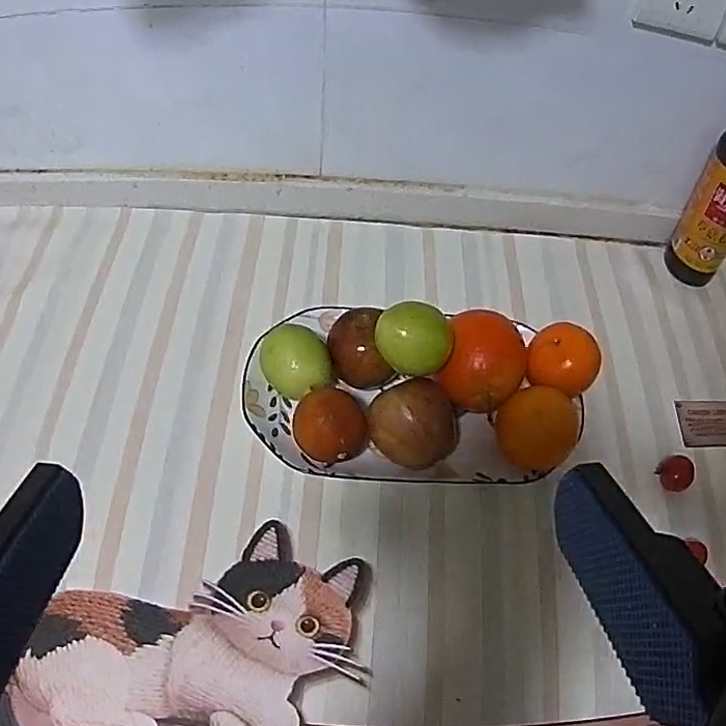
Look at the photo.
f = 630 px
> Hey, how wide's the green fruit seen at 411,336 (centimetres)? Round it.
About 6 cm
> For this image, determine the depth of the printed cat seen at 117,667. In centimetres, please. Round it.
About 37 cm
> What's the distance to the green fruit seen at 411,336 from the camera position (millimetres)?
About 441 mm
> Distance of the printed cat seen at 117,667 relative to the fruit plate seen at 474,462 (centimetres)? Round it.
About 31 cm
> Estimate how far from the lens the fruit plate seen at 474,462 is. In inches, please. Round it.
About 18 in
